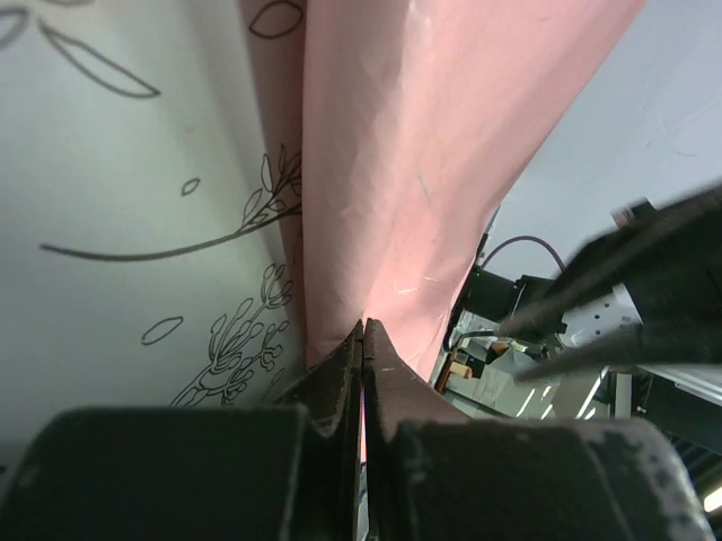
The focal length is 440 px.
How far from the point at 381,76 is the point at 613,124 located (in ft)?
2.472

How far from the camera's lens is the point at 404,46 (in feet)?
0.277

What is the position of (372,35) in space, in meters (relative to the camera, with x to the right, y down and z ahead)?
(0.001, -0.044, 0.082)

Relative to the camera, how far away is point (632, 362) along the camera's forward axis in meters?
0.185

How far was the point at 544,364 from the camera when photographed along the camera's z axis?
0.205 m

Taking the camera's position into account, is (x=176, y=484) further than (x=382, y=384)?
No

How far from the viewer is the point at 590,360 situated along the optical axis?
7.62 inches

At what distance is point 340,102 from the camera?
9.0 centimetres

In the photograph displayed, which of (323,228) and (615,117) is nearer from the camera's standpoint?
(323,228)

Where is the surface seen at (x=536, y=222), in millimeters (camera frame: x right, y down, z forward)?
(329, -96, 861)

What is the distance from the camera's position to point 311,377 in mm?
94

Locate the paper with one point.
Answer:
(417, 169)

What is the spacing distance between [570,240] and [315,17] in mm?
869

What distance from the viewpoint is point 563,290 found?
219mm

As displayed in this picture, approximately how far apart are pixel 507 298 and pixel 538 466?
0.584m

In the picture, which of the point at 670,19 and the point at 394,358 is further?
the point at 670,19

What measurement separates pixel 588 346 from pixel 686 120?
651 millimetres

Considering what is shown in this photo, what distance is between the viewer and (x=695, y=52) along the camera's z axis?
607 mm
